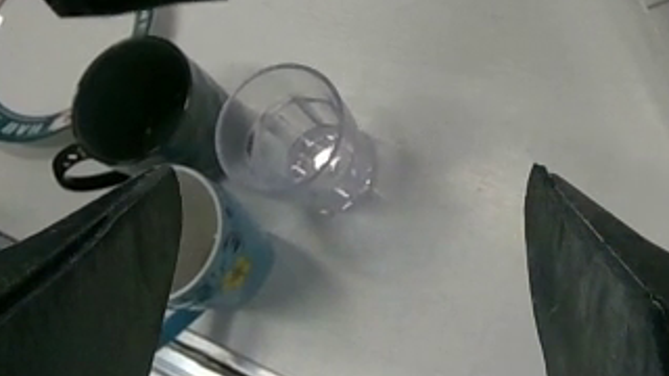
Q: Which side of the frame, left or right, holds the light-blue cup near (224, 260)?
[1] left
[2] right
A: [1]
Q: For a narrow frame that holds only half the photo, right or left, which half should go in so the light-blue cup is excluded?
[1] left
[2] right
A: [2]
